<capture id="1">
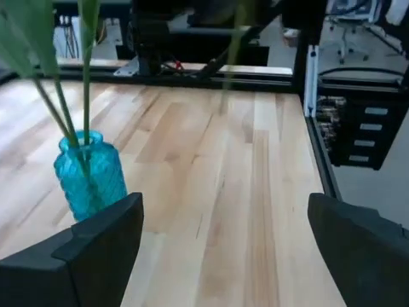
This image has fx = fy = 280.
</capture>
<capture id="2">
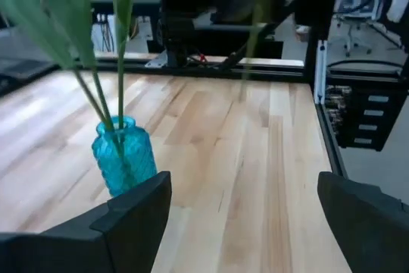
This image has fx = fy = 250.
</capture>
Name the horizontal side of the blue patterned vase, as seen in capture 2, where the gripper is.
right

